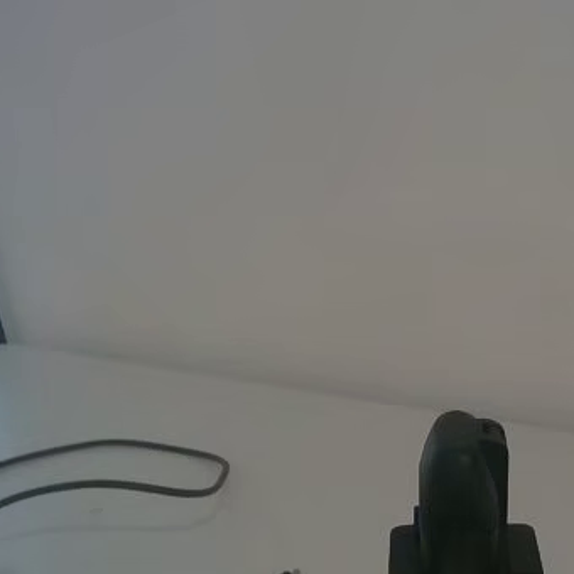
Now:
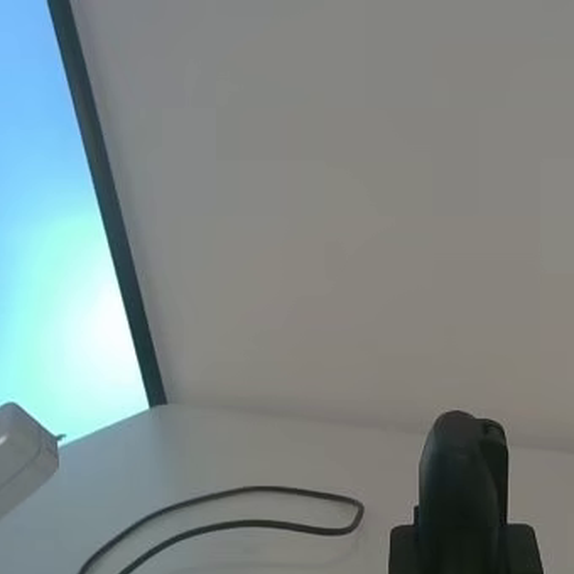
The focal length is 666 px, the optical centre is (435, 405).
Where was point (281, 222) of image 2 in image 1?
[144, 149]
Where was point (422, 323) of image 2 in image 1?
[299, 273]
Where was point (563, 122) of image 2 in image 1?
[455, 72]
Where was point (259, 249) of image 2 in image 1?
[118, 177]
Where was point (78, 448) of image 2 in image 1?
out of view
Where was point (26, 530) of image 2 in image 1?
out of view
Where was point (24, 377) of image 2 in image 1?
out of view
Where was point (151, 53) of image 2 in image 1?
out of view
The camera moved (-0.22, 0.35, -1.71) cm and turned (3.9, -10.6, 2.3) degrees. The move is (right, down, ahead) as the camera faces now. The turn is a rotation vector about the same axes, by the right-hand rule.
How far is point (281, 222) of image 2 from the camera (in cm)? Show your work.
Same point in image 1: (144, 149)
Lens distortion: small
With the camera's turn undone = (144, 149) rotated by (-3.9, 10.6, -2.3) degrees = (278, 222)
Parallax in x = 278 - 281 = -3 px, too small to triangulate
Depth ~ 70.2 cm
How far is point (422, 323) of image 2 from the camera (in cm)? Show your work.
Same point in image 1: (299, 273)
Lens distortion: small
With the camera's turn undone = (299, 273) rotated by (-3.9, 10.6, -2.3) degrees = (421, 325)
Parallax in y = 325 - 323 = 2 px, too small to triangulate
Depth ~ 67.3 cm
